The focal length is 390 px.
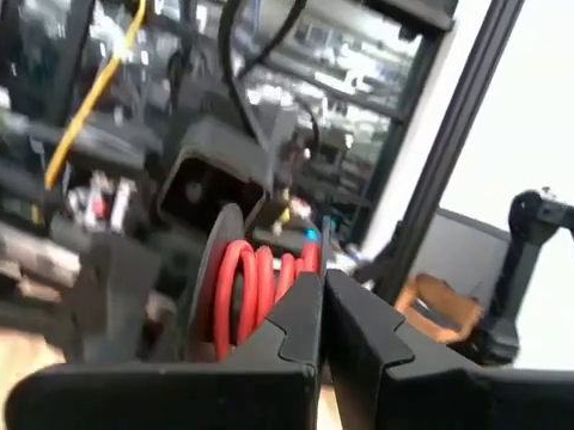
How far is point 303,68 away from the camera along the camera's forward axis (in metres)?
3.442

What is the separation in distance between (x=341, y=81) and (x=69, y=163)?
2982 millimetres

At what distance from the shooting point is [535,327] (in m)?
2.425

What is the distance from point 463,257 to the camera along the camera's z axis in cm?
148.0

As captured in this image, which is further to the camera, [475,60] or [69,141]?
[69,141]

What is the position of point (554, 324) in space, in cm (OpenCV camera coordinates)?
(163.6, 67.1, 238.1)

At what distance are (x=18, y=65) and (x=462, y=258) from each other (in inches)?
124.36

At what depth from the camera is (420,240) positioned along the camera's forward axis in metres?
0.601

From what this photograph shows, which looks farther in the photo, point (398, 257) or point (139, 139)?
point (139, 139)

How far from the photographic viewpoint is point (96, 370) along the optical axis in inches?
1.37

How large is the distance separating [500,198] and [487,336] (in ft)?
7.415

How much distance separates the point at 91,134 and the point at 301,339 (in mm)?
1008

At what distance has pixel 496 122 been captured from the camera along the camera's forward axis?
8.543 feet

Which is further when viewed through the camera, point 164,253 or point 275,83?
point 275,83

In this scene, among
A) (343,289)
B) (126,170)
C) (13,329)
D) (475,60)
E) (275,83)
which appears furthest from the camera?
(275,83)

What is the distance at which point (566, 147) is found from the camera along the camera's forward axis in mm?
2499

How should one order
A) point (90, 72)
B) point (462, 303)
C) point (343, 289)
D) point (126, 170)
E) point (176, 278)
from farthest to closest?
point (462, 303) → point (90, 72) → point (126, 170) → point (176, 278) → point (343, 289)

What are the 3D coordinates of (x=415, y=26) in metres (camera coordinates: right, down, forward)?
(1.072, -1.574, 3.256)

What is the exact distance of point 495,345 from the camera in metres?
0.669

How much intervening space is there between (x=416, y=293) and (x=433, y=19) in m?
2.551

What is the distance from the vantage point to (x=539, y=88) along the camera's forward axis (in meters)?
2.521

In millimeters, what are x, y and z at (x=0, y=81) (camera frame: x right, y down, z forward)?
(-2063, -960, 2714)

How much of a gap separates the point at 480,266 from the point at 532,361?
1.486m
